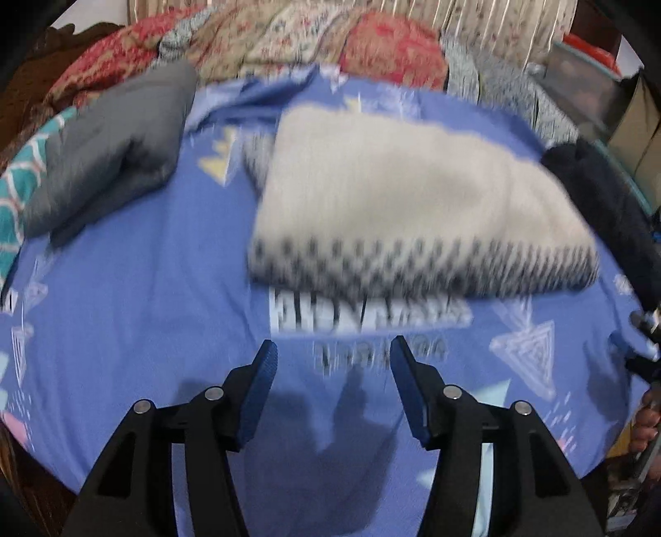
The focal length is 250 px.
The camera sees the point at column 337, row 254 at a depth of 16.3 cm.
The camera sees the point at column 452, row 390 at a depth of 7.4 cm.
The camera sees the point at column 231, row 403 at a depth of 7.2 cm.
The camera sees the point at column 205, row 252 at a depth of 19.7 cm.
